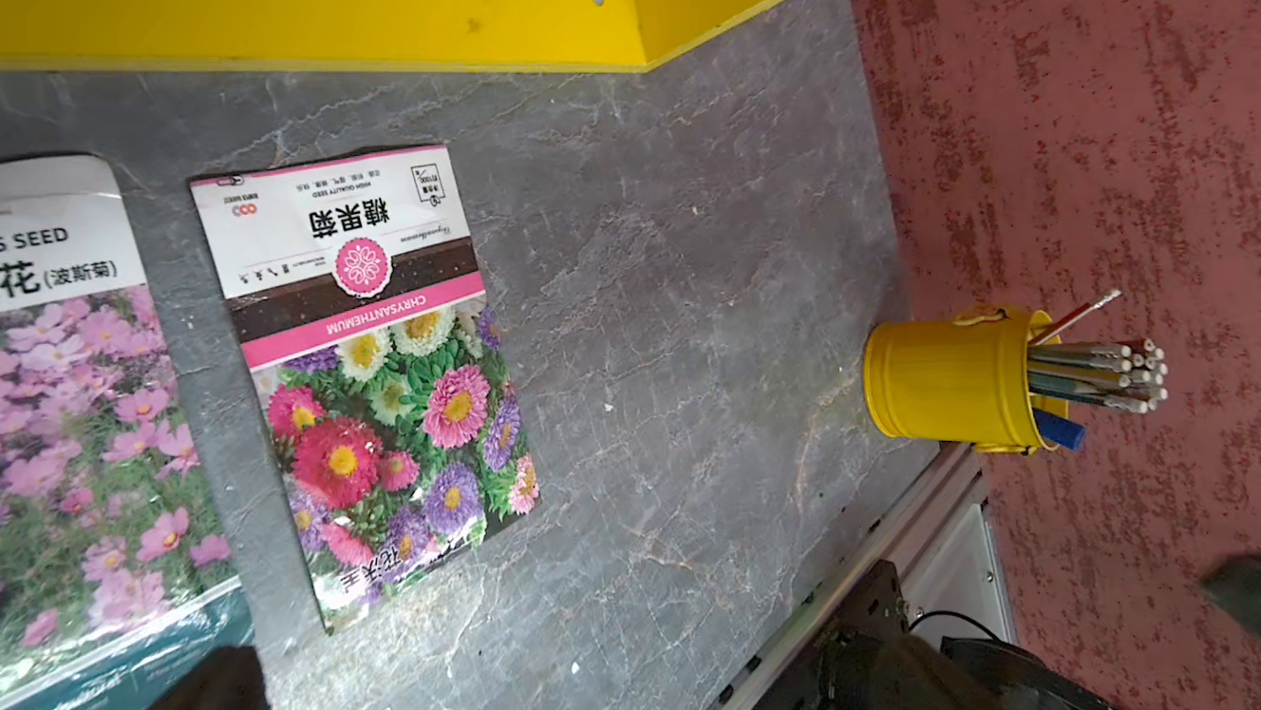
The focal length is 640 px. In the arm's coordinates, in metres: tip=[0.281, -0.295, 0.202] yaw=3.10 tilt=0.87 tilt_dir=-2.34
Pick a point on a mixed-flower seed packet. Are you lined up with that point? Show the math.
Mixed-flower seed packet: pixel (387, 385)
Going straight down, the gripper lands at: (254, 509)
Error right in the image ~ 0.050 m
Error up in the image ~ 0.044 m
Image right, in the arm's axes = (cos(yaw), sin(yaw)) = (cos(3.10), sin(3.10)) = (-0.999, 0.042)
Image up, in the arm's axes = (-sin(yaw), cos(yaw)) = (-0.042, -0.999)
Move = error right * image right + error up * image up = 0.050 * (-0.999, 0.042) + 0.044 * (-0.042, -0.999) = (-0.052, -0.042) m
New position = tip + move = (0.281, -0.295) + (-0.052, -0.042) = (0.229, -0.337) m
Distance to move = sqrt((-0.052)**2 + (-0.042)**2) = 0.067 m
Lined up (within 0.02 m)? 0.067 >= 0.02, so no
